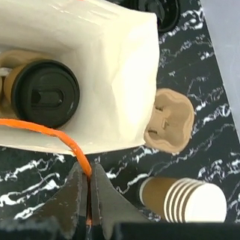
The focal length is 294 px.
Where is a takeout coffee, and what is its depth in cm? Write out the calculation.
Pixel: (45, 93)
Edge pixels: (11, 83), (79, 101)
Size in pixels = √((79 - 11)² + (101 - 83)²) = 70 px
True size ≈ 8.3 cm
Distance from the camera = focal length · true size / size in pixels = 294 · 8.3 / 70 = 34.9 cm
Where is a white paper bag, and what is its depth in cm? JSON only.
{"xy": [126, 89], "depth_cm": 25.3}
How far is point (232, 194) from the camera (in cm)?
69.0
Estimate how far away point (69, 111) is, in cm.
36.6
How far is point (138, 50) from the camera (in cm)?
24.4
